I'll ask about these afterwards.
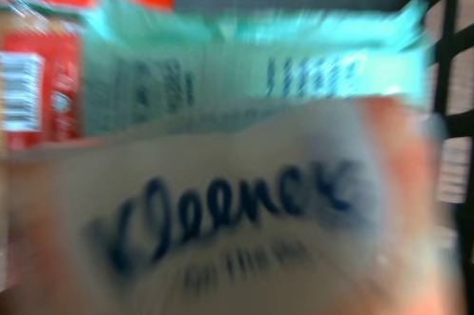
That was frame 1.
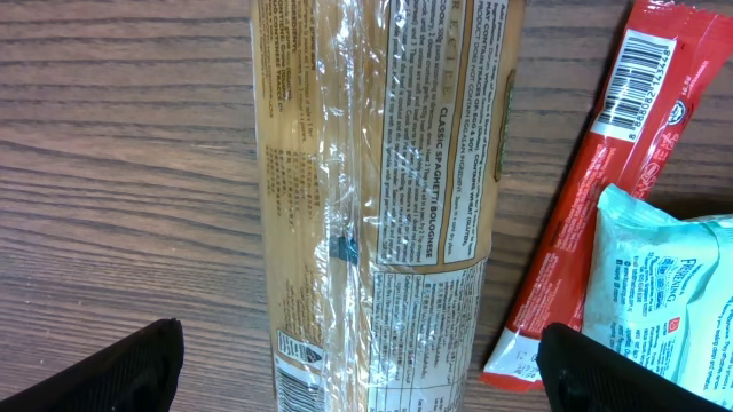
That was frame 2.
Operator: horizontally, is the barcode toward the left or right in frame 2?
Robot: right
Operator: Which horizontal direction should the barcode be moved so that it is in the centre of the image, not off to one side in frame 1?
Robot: right
